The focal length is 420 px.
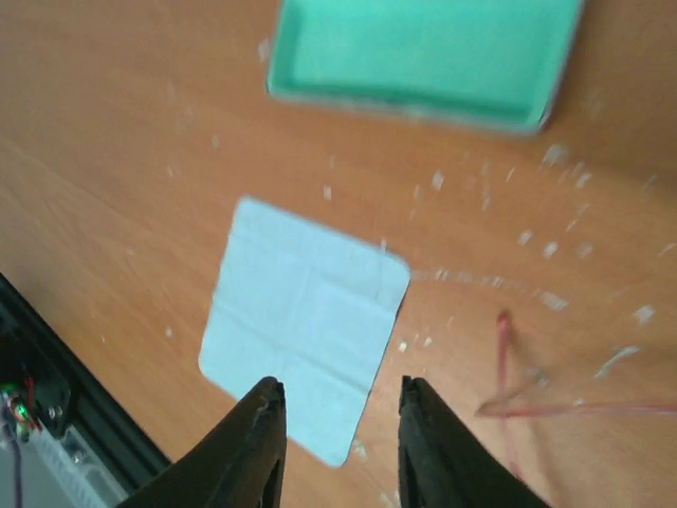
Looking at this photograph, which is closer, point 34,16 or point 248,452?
point 248,452

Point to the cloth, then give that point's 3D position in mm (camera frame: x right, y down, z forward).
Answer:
(302, 318), at (-23, 42, 264)

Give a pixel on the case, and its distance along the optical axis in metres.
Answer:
(423, 53), 0.217 metres

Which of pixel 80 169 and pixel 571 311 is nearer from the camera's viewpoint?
pixel 571 311

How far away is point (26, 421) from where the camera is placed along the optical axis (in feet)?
1.42

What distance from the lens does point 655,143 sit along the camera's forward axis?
0.560ft

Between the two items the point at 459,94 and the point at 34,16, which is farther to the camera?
the point at 34,16

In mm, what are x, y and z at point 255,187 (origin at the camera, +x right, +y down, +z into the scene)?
(-56, -43, 280)

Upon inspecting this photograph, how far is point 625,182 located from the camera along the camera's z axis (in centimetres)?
17.6

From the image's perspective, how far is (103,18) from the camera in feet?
1.19

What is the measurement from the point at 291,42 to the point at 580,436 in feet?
0.87

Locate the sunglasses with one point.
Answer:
(502, 358)

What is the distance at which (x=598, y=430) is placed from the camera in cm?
18.4

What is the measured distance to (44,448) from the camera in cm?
43.4

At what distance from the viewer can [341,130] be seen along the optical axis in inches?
9.67

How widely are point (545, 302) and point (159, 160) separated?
0.963ft

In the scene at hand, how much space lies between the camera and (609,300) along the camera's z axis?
0.18 metres

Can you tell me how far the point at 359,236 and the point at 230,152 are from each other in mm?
118

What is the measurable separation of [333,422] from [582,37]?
0.24 m

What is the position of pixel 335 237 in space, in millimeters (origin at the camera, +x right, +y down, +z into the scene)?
(-1, -9, 250)
